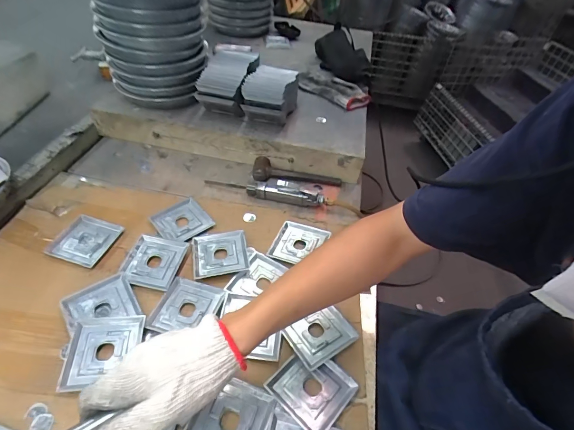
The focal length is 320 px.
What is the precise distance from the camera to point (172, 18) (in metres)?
0.618

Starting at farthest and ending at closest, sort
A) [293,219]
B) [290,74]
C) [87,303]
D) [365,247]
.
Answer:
[290,74] → [293,219] → [87,303] → [365,247]

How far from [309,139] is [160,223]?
336 millimetres

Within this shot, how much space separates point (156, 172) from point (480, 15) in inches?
74.90

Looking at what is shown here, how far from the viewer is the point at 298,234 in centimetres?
57.9

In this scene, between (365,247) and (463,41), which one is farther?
(463,41)

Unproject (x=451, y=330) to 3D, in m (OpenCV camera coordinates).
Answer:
(0.251, 0.176, 0.497)

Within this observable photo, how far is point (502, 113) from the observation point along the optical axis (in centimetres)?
159.3

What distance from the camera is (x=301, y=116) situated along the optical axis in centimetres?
73.1

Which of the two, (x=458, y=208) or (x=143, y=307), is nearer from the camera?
(x=458, y=208)

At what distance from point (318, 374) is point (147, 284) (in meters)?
0.285

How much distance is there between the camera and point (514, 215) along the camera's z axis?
0.280 metres

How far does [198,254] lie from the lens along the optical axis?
21.44 inches

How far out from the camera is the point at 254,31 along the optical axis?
0.981 m

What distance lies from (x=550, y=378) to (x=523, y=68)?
1.999 meters

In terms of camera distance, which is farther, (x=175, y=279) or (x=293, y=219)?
(x=293, y=219)

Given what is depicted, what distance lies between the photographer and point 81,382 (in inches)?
15.78

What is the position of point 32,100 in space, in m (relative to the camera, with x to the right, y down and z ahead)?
(-0.641, -0.289, 0.818)

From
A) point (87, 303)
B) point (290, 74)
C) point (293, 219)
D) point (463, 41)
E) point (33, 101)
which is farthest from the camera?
point (463, 41)

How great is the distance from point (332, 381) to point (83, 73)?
3.375 ft

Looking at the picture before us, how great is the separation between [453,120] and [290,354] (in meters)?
1.604

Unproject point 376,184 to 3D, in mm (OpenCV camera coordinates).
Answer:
(454, -153, 1646)

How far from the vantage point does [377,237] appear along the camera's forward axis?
36.7 centimetres
